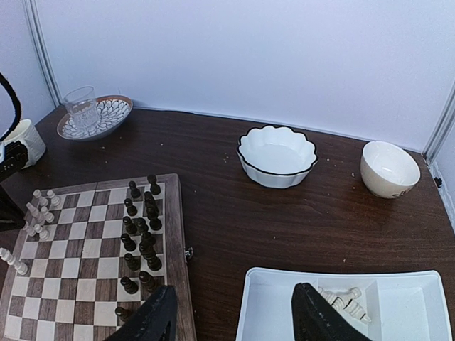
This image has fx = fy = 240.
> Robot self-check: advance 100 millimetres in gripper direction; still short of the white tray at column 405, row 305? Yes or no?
No
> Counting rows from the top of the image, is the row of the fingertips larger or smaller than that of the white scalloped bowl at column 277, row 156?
The row number is larger for the fingertips.
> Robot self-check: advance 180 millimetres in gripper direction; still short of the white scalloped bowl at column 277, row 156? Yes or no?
Yes
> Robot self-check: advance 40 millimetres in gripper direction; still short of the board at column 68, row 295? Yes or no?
Yes
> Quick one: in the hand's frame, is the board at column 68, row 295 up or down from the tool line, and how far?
In the gripper's own frame, the vertical correction needed to align with the board at column 68, row 295 is 147 millimetres down.
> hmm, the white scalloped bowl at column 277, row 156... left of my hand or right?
The answer is right.
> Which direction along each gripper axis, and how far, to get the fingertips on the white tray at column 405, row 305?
Measured from the fingertips in the gripper's frame, the white tray at column 405, row 305 lies 235 millimetres right, 175 millimetres down and 76 millimetres forward.
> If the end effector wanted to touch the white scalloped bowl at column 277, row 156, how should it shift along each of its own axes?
It's 84 millimetres right, 71 millimetres down and 356 millimetres forward in the gripper's frame.
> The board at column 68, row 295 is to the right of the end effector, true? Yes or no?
No
